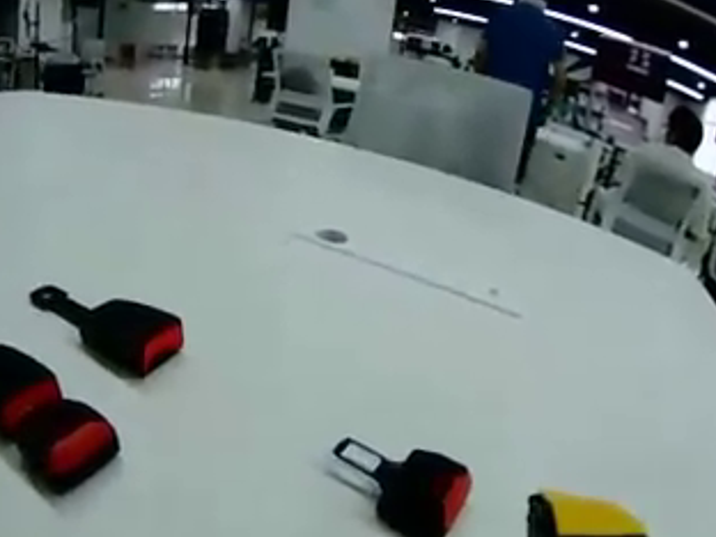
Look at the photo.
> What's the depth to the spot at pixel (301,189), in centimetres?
About 78.6 cm.
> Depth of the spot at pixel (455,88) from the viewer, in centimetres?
Looks like 116.2 cm.
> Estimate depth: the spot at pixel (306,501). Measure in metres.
I'd estimate 0.257 m.
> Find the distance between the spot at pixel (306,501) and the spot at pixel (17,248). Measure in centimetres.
Just about 41.2 cm.
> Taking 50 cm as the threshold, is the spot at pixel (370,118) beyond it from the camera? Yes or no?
Yes
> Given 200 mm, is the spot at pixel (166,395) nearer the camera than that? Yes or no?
No
